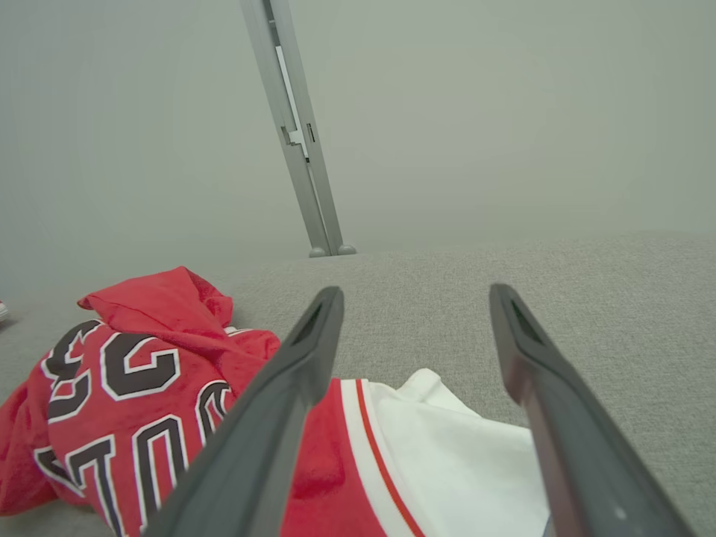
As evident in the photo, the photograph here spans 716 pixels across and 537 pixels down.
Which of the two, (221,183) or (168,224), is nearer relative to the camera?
(221,183)

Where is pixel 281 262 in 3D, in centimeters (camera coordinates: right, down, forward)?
(-9.9, -0.7, 50.2)

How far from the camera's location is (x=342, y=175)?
0.756 meters

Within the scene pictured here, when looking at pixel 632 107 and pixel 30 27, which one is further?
pixel 30 27

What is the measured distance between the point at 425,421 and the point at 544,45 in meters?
0.666

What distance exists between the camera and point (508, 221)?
74.6 cm

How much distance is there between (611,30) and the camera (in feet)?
1.836

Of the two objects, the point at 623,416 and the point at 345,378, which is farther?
the point at 345,378

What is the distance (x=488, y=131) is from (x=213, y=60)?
519mm

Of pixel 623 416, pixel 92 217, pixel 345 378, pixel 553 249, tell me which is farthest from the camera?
pixel 92 217

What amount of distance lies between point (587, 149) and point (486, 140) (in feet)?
0.640

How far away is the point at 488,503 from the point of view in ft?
0.576

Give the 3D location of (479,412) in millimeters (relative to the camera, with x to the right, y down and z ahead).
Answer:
(77, 92, 226)

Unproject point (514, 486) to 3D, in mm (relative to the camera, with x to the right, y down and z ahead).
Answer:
(81, 114, 181)

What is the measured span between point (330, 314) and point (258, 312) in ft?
0.986

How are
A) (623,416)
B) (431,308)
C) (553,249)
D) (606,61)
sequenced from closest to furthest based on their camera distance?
(623,416)
(431,308)
(553,249)
(606,61)

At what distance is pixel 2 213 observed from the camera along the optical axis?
2.998 ft

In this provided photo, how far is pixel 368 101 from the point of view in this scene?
679 millimetres

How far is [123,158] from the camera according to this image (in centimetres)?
80.7

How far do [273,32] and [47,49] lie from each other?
437 mm

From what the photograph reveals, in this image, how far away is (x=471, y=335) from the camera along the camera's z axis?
0.947 ft

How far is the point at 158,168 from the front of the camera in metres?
0.807

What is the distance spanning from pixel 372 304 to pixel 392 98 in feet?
1.540
